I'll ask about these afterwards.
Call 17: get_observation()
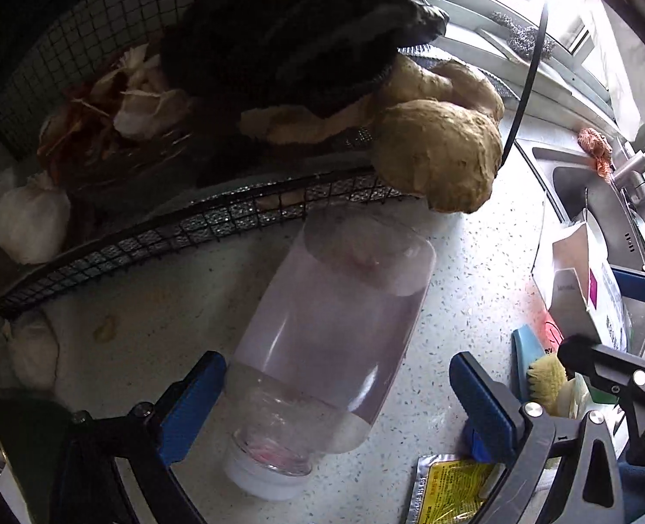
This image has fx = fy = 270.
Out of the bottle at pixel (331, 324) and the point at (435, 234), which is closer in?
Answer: The bottle at pixel (331, 324) is closer to the camera.
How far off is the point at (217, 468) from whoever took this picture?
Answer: Estimated at 4.0 inches.
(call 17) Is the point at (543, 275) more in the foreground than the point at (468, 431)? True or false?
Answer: false
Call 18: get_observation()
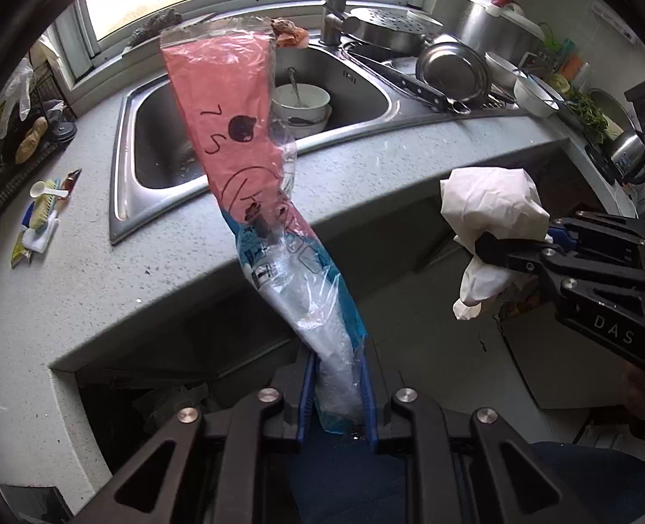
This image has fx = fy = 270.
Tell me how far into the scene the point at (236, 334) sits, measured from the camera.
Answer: I'd estimate 20.2 inches.
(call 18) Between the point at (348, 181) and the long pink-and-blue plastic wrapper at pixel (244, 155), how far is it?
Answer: Close to 7.0 inches.
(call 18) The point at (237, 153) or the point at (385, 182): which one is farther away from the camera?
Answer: Looks like the point at (385, 182).
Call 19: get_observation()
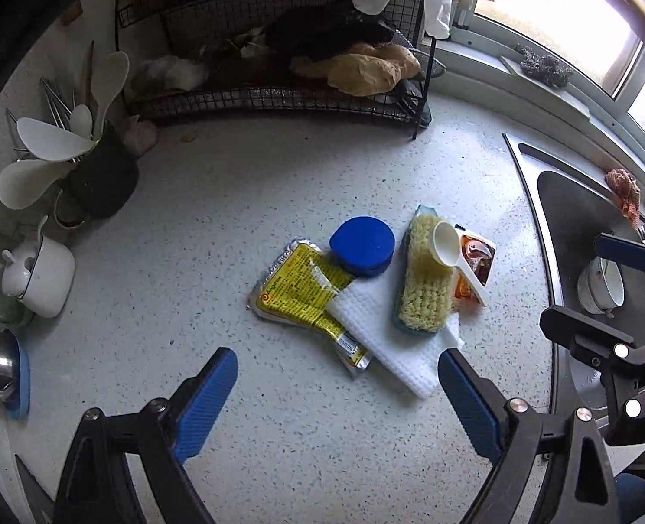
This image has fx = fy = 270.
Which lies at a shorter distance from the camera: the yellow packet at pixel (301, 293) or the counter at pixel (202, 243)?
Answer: Looks like the yellow packet.
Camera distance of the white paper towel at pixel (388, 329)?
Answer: 6.7 inches, roughly.
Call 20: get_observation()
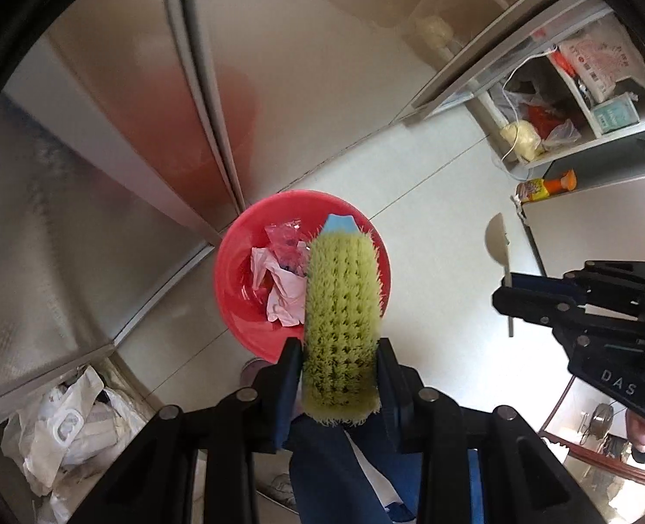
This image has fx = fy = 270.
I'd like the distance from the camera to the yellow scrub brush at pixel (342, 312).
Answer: 3.8 inches.
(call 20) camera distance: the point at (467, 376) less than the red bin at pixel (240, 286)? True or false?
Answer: false
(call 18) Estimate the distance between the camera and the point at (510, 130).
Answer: Its depth is about 13.7 inches.
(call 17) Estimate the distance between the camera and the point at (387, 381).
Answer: 5.0 inches or so.
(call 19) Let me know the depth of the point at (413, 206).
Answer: 9.0 inches.
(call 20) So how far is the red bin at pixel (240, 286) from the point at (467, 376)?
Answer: About 25.3 inches.
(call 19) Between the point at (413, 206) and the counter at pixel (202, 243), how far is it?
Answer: Best guess: 7.7 inches.
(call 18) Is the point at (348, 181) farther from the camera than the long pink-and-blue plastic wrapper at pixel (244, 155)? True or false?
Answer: true
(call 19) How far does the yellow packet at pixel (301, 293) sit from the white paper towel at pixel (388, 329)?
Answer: Close to 2.7 inches.
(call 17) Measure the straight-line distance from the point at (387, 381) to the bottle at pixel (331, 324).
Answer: That's roughly 1.7 inches.
